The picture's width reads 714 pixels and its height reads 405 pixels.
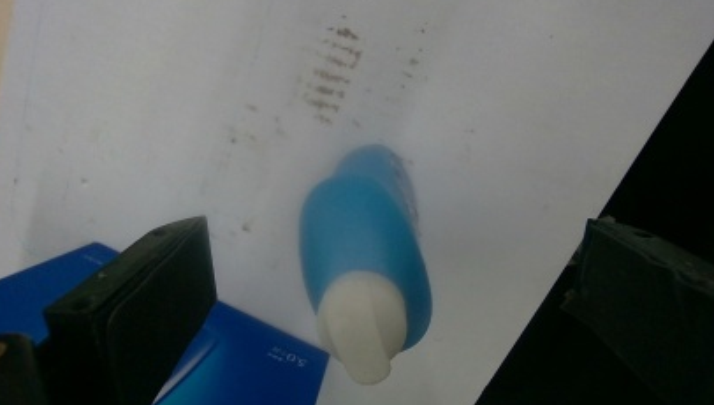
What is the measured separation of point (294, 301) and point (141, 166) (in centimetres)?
18.0

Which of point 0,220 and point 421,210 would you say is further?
point 0,220

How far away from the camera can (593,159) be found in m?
0.292

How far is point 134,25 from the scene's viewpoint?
303 millimetres

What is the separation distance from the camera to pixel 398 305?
0.447 feet

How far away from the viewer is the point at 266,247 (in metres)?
0.337

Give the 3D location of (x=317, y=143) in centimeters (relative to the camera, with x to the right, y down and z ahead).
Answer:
(-3.2, -4.8, 31.1)

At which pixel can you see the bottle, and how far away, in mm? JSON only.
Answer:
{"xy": [368, 247], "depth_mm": 151}

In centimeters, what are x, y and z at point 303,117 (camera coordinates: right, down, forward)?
(-4.3, -6.9, 30.7)

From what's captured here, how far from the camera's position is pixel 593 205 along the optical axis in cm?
30.0

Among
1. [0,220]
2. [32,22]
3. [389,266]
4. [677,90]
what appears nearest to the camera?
[389,266]

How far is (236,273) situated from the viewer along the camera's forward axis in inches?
13.61

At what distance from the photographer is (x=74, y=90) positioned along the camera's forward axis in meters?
0.321

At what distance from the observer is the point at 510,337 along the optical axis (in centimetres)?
33.3

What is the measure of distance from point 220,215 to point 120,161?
0.330 ft

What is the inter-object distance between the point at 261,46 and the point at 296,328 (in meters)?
0.245

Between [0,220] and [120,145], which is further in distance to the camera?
[0,220]

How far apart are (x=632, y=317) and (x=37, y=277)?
367mm
